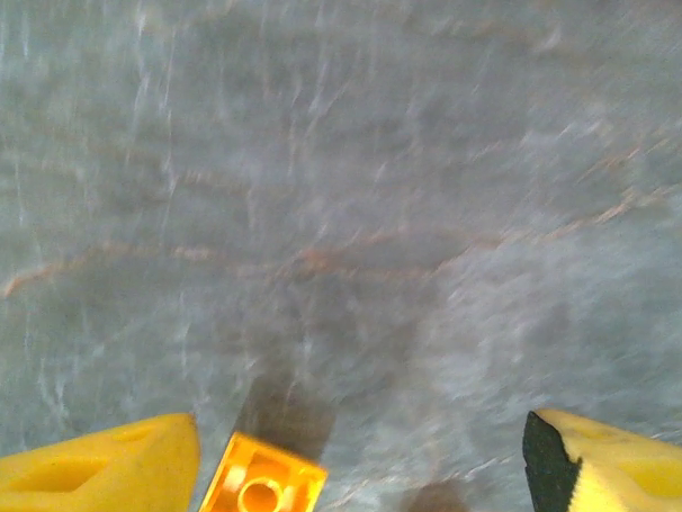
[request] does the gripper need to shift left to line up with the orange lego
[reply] yes
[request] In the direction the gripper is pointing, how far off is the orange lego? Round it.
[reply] roughly 2 cm
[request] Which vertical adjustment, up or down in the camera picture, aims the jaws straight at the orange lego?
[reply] down
